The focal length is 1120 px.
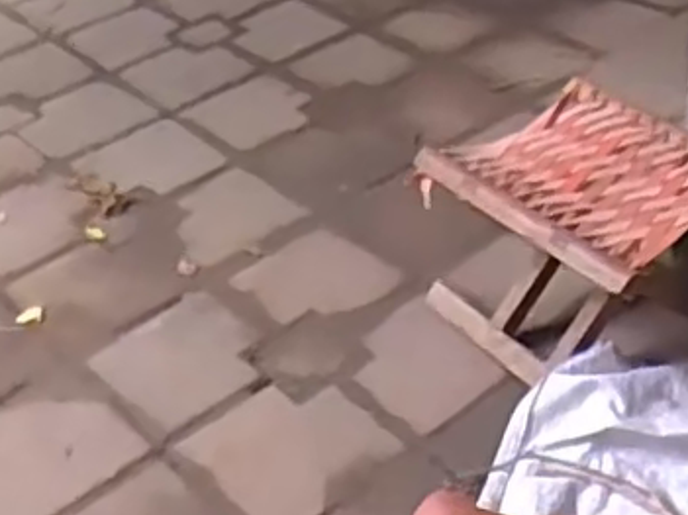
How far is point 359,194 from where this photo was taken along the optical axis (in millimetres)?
1660

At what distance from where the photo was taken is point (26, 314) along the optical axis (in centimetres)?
150.6

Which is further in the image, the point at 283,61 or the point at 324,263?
the point at 283,61

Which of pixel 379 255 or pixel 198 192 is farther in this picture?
pixel 198 192

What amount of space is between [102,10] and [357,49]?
0.587 metres

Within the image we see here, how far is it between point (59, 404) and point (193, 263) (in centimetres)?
29.1

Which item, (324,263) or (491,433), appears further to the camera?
(324,263)

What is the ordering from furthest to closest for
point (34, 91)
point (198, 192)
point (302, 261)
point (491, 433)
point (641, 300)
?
1. point (34, 91)
2. point (198, 192)
3. point (302, 261)
4. point (641, 300)
5. point (491, 433)

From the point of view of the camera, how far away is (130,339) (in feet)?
4.713

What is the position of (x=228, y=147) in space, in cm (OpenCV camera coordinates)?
(-18.7, -17.8, 182.4)

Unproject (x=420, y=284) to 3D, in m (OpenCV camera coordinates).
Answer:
(0.101, 0.036, 1.473)

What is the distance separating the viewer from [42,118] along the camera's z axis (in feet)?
6.397

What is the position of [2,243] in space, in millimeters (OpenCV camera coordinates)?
(-496, -20, 1663)

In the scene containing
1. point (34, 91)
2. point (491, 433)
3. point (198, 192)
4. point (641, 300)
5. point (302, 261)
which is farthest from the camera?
point (34, 91)

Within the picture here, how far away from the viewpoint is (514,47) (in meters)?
2.057

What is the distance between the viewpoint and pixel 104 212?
1695mm

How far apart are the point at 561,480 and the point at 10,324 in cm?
75.3

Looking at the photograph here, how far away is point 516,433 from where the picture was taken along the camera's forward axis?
123.0 cm

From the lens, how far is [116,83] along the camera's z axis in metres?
2.031

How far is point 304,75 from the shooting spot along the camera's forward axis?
6.490 ft

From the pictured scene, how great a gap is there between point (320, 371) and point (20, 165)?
746 mm

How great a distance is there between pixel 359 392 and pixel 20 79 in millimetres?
1066

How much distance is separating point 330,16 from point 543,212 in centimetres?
111.3
